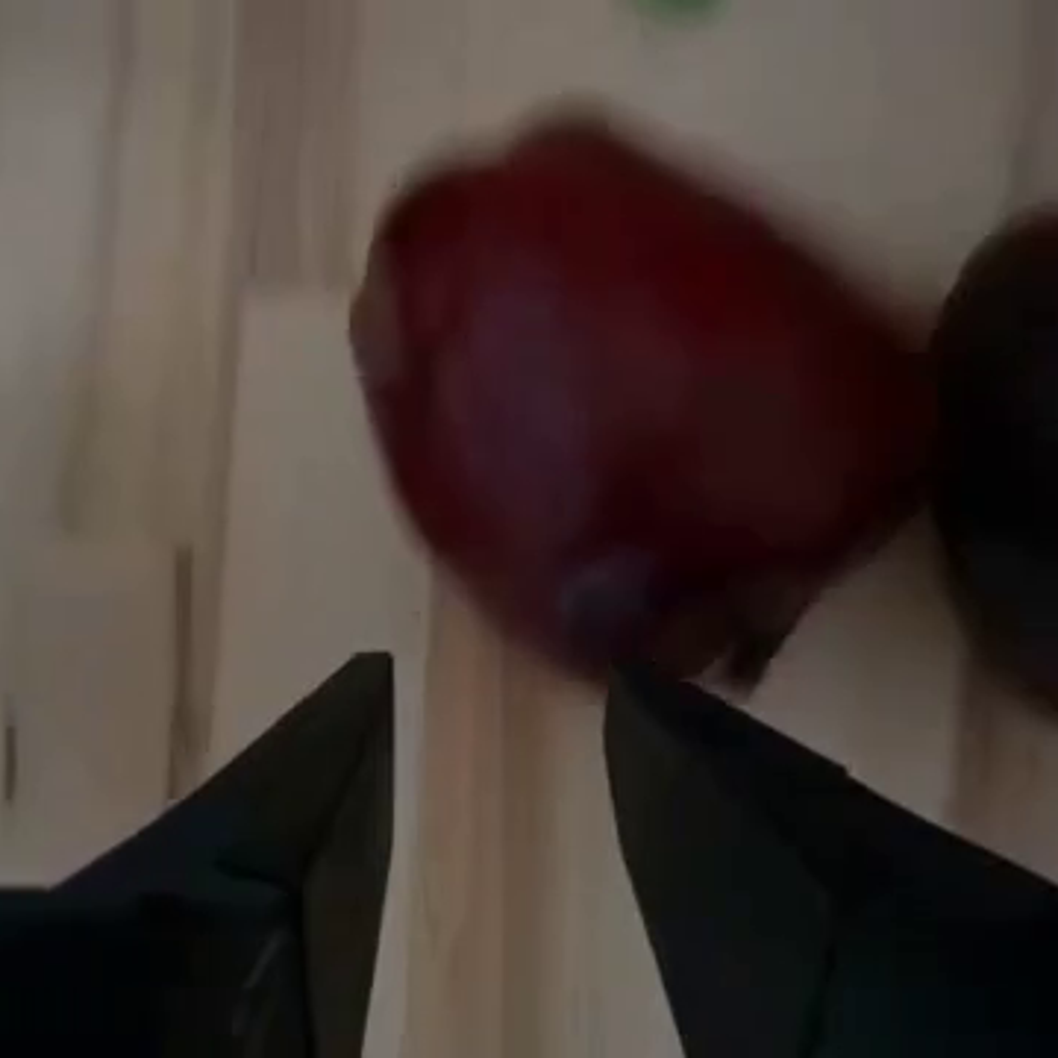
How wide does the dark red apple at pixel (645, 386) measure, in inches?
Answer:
To grasp the dark red apple at pixel (645, 386), the gripper must open about 3 inches.
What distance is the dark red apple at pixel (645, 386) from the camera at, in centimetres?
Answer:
The dark red apple at pixel (645, 386) sits 12 centimetres from the camera.
